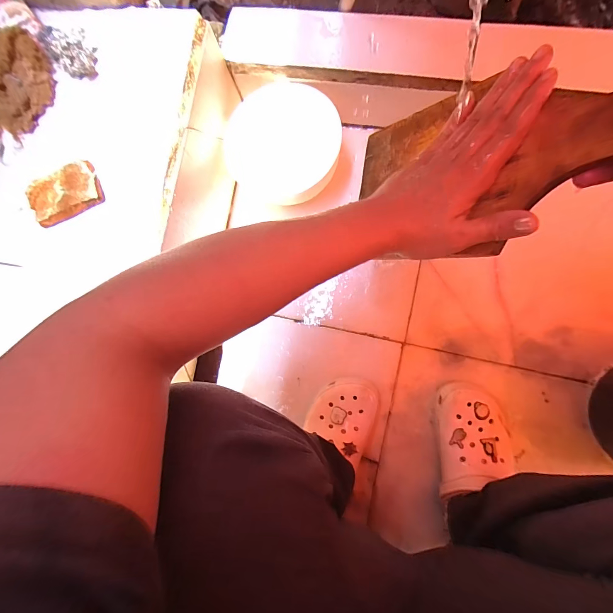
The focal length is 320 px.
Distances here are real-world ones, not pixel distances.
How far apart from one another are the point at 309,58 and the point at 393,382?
0.55 m

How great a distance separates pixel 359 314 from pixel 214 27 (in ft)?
1.78

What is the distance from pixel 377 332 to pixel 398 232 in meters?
0.32

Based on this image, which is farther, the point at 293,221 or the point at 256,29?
the point at 256,29

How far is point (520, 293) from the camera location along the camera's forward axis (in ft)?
1.77

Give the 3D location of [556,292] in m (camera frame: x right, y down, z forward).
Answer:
(0.415, -0.024, 0.532)

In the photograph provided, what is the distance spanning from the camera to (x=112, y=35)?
443 mm

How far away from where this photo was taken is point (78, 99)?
467mm

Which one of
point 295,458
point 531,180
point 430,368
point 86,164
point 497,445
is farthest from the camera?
point 430,368

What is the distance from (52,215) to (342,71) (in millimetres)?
472

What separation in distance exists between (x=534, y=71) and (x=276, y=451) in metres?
0.34

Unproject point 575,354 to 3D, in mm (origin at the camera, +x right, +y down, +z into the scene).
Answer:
(437, 78, 522)

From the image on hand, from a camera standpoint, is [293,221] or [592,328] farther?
[592,328]

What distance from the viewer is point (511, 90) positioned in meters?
0.26

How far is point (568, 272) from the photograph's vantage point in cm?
53.2

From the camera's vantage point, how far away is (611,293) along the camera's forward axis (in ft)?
1.70

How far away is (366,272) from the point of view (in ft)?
1.94

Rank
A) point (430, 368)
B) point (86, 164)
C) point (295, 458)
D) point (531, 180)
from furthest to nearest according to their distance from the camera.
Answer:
point (430, 368) → point (86, 164) → point (531, 180) → point (295, 458)

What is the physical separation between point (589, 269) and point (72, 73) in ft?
2.73

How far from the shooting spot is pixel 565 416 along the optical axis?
0.52m

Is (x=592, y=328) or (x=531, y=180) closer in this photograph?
(x=531, y=180)

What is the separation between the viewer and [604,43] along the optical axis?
0.45 metres

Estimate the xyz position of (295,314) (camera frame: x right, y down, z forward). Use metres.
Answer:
(-0.021, 0.015, 0.604)
